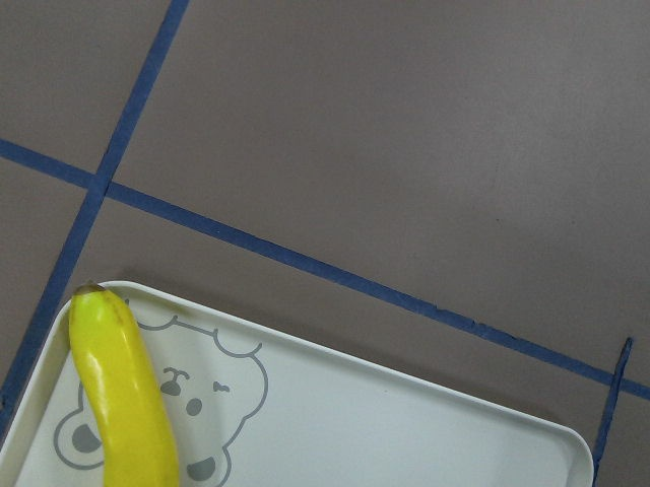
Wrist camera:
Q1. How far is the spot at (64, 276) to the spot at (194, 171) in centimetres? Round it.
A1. 10 centimetres

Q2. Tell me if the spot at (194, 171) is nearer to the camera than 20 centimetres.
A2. no

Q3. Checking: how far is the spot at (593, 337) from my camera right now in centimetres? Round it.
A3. 37 centimetres

